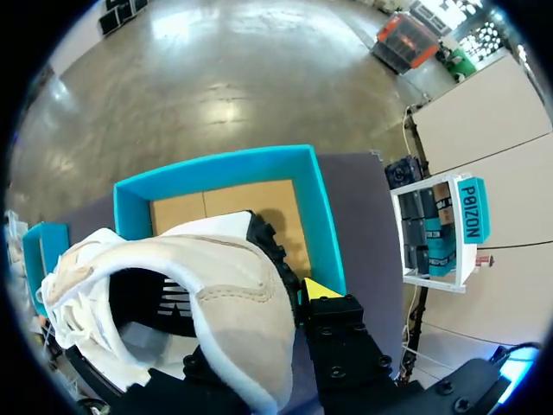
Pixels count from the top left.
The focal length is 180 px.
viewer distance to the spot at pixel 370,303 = 0.456 metres
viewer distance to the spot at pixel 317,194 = 0.317 metres
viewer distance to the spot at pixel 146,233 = 0.304 metres
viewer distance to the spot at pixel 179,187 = 0.317 metres
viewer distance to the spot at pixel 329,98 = 1.505 metres
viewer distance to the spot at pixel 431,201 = 1.004 metres
